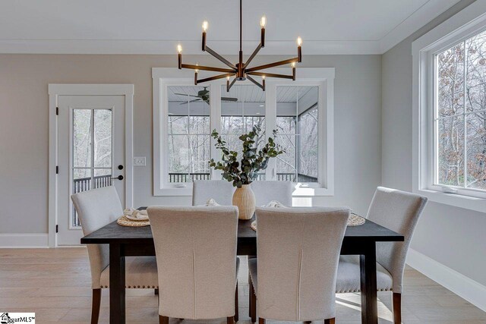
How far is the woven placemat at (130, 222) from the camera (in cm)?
181.4
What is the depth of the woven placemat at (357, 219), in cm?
183.7
